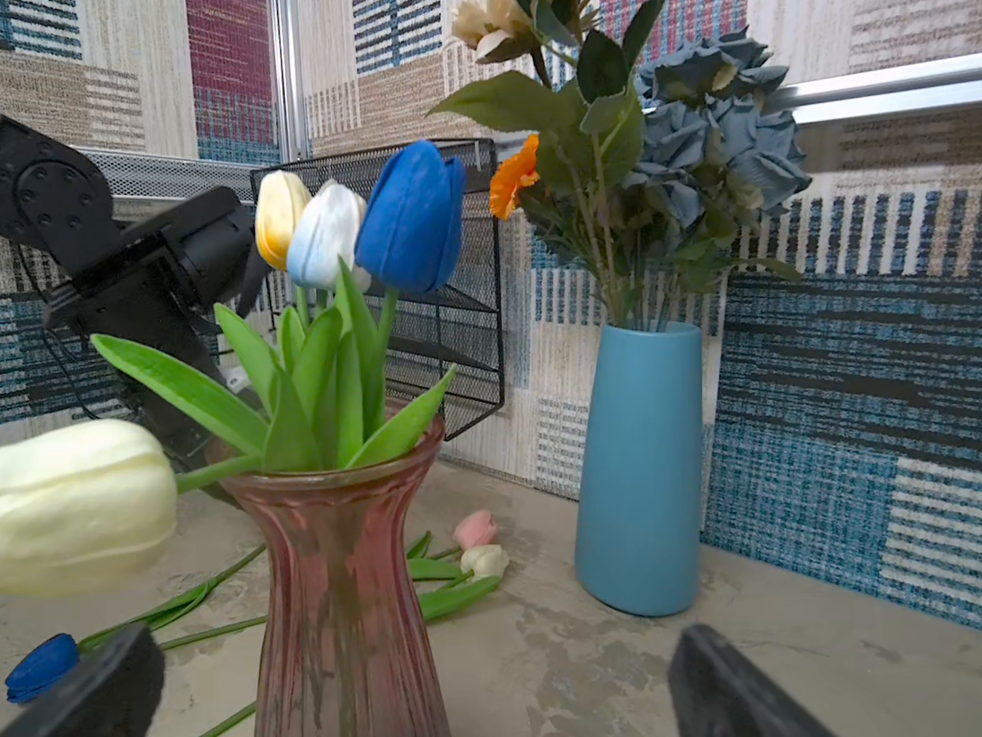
Operator: If the only one of the blue tulip located at (410, 233) and the pale tulip located at (283, 200) left unmoved is the one nearest the lens, is the pale tulip located at (283, 200) left unmoved?
Robot: no
Operator: After rotating the image a quarter turn to the left, would the pink tulip located at (479, 530) sit above or below the pale tulip located at (283, 200)?
Robot: above
Operator: Sweeping left in the camera image, does the gripper travel away from or toward the pale tulip located at (283, 200)?
Robot: toward
Operator: If someone said the pink tulip located at (479, 530) is farther from the camera than the blue tulip located at (410, 233), would they be wrong or right?
Robot: right
